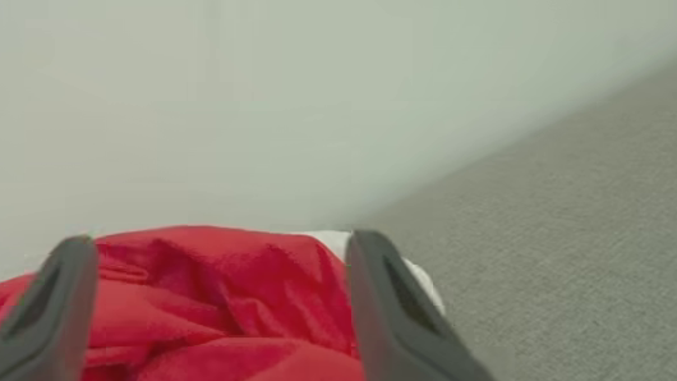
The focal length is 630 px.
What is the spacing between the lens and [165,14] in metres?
0.33

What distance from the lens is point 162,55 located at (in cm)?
33.4

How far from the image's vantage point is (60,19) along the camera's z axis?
0.952 ft

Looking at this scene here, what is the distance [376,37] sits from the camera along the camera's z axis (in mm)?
424

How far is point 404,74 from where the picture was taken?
1.497 feet

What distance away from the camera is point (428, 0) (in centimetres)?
43.7
